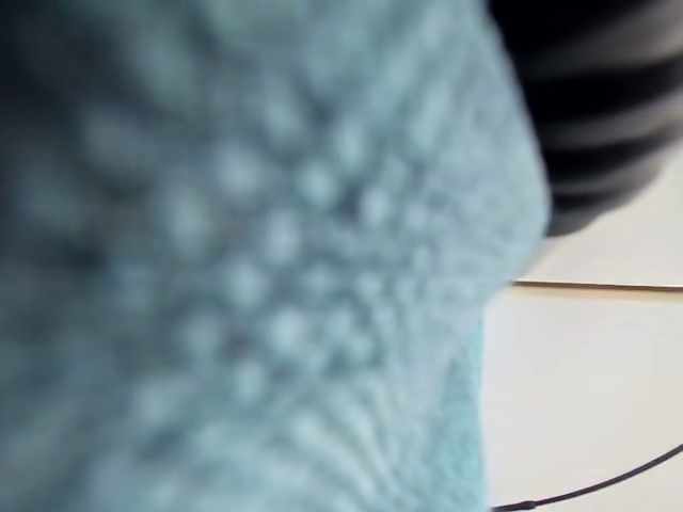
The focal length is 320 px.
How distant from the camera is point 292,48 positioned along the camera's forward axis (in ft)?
0.149

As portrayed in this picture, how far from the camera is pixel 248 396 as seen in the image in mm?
68

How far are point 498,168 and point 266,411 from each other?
69 millimetres

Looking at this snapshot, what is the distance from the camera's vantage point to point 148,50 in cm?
6.0

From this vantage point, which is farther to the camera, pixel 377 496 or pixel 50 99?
pixel 377 496

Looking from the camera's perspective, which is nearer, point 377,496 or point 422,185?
point 422,185

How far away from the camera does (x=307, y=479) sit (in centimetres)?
7.2

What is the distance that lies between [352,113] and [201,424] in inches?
2.49

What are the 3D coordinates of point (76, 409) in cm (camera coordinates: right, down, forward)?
(-4.7, 2.5, 5.6)

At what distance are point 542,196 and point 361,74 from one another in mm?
54

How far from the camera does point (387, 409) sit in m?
0.082

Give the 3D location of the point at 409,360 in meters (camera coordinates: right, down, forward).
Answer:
(0.013, 0.021, 0.073)

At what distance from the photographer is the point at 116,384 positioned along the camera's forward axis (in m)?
0.060

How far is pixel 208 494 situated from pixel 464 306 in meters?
0.064

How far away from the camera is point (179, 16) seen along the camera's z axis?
60mm

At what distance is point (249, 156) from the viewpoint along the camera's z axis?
0.066 meters

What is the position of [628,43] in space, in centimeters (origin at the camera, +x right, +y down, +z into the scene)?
(5.9, -4.8, 6.8)

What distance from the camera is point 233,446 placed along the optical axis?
0.213 ft
